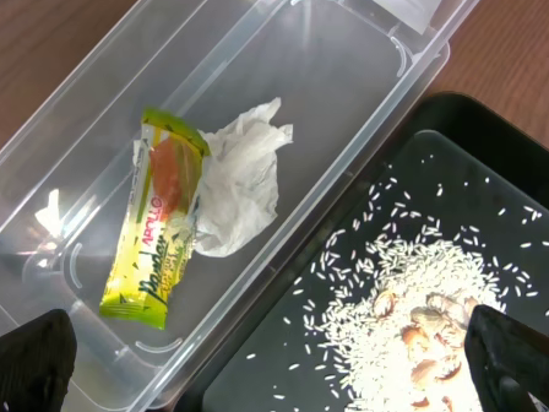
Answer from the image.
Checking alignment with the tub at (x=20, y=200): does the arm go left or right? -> Left.
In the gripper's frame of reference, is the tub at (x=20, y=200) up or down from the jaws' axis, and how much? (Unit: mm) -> 21 millimeters down.
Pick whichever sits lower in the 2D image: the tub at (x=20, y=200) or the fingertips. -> The fingertips.
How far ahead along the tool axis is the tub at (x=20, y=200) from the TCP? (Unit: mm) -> 126 millimeters.
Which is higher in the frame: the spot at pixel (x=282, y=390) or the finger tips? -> The finger tips.
